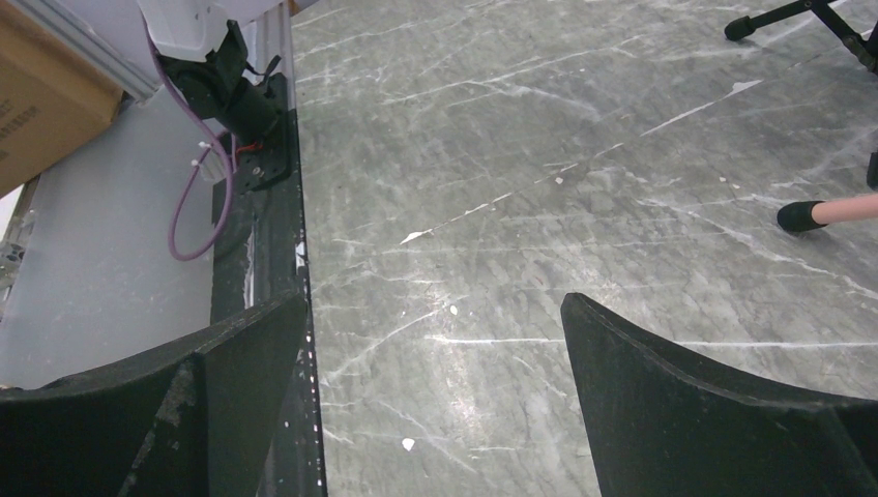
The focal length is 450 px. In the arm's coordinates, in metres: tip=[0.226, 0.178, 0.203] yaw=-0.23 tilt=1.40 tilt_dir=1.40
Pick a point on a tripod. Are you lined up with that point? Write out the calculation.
Tripod: pixel (802, 216)
Where the gripper would land, going straight down: (545, 406)
Offset right in the picture ≈ 0.179 m
Offset up in the picture ≈ 0.097 m
Picture right, in the arm's axes = (cos(yaw), sin(yaw)) = (cos(-0.23), sin(-0.23)) = (0.974, -0.228)
Picture up, in the arm's axes = (-sin(yaw), cos(yaw)) = (0.228, 0.974)
Move = offset right · picture right + offset up · picture up = 0.179 · (0.974, -0.228) + 0.097 · (0.228, 0.974) = (0.196, 0.054) m
New position = tip + move = (0.226, 0.178) + (0.196, 0.054) = (0.422, 0.232) m
Length of the move = √(0.196² + 0.054²) = 0.203 m
Lined up (within 0.02 m)? 0.203 ≥ 0.02, so no
